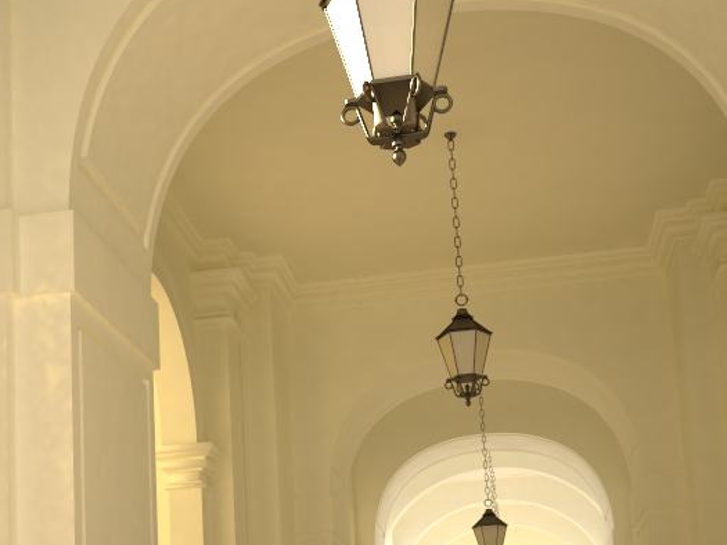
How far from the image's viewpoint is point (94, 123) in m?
6.67

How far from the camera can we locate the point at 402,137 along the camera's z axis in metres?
4.44

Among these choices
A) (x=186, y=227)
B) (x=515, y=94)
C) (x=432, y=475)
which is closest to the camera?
(x=515, y=94)

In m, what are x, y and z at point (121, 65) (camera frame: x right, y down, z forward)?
(-1.30, -1.08, 6.81)

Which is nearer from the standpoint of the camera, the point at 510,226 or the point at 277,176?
the point at 277,176

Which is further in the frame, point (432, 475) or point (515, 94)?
point (432, 475)

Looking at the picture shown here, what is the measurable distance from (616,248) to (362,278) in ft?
9.70

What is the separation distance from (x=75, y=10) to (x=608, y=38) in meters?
5.00

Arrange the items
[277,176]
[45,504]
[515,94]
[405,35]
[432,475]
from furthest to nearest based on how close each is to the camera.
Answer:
[432,475] > [277,176] > [515,94] > [45,504] > [405,35]

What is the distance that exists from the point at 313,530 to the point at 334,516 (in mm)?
306

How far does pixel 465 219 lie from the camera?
44.1 ft

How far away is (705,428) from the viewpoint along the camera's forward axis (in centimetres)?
1291

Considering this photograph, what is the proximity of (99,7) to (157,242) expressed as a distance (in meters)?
5.37

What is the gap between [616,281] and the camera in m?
14.6

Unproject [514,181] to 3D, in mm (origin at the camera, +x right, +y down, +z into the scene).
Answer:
(1488, -859, 12665)

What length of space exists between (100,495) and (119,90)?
2228mm

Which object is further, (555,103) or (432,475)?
(432,475)

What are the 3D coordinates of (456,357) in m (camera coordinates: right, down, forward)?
(0.81, 0.74, 10.73)

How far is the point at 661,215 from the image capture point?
1358 cm

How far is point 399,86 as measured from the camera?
14.5 ft

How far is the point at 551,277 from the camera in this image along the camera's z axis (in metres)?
14.7

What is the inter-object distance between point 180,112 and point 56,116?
125 cm

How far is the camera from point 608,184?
12.9 m
